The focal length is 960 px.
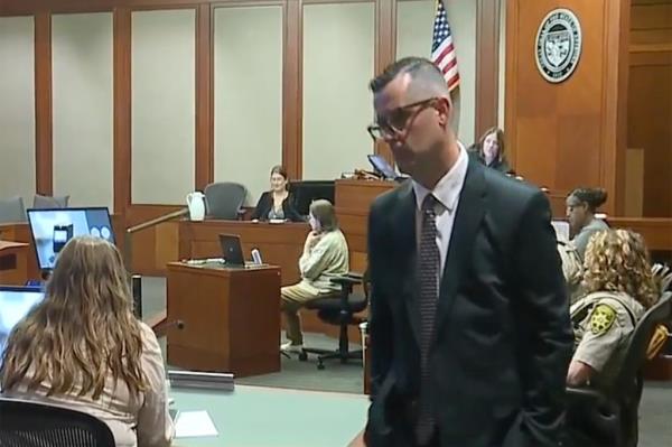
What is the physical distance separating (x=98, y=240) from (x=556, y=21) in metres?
6.16

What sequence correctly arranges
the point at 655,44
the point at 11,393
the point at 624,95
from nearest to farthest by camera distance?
the point at 11,393
the point at 624,95
the point at 655,44

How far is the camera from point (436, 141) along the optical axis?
174 centimetres

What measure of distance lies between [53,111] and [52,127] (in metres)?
0.20

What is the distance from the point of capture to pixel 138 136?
11.9 m

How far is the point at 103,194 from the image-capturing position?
39.5 ft

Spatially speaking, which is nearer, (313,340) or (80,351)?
(80,351)

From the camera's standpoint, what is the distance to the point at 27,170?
41.0ft

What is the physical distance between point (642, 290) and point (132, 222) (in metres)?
8.95

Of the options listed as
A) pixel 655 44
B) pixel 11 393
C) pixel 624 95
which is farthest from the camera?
pixel 655 44

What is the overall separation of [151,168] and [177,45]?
153 cm

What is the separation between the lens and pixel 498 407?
5.74 ft

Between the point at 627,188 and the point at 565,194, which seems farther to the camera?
the point at 627,188

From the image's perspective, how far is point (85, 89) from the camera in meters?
12.1

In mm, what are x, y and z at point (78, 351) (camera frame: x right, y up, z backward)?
(-602, -299, -2250)

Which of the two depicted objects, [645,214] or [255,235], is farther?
[645,214]

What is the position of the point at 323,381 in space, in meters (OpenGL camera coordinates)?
(-0.08, -1.02, -6.22)

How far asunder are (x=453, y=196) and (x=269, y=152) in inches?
377

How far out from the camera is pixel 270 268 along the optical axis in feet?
21.4

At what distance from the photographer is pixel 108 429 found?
1.96m

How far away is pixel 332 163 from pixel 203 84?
190 centimetres

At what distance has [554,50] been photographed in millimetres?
7934

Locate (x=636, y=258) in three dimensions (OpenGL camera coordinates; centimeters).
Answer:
(113, -13, -362)
